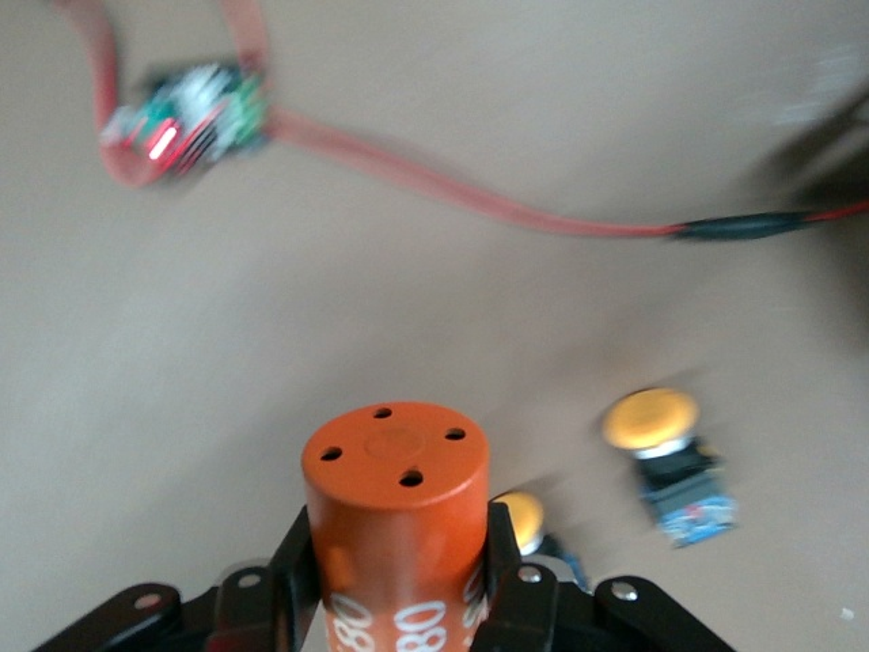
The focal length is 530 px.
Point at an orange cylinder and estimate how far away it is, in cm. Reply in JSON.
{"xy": [397, 472], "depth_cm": 12.1}
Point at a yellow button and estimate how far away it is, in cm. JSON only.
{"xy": [649, 417], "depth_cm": 25.0}
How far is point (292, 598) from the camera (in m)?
0.122
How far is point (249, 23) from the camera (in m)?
0.216
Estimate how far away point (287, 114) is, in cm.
22.8
